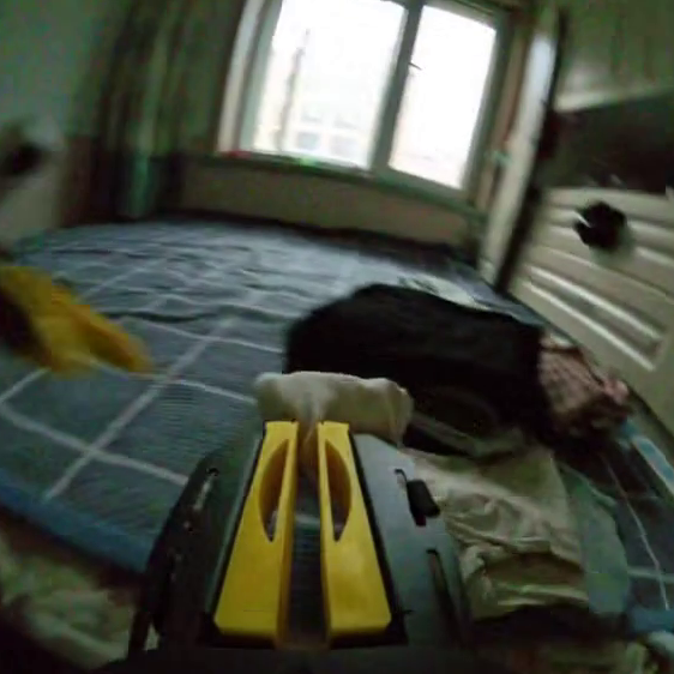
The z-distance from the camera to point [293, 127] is 90 in.
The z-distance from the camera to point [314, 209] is 87 in.
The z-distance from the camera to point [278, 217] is 88 in.
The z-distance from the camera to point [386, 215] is 86 in.
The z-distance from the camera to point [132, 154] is 71 in.
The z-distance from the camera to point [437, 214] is 84 in.
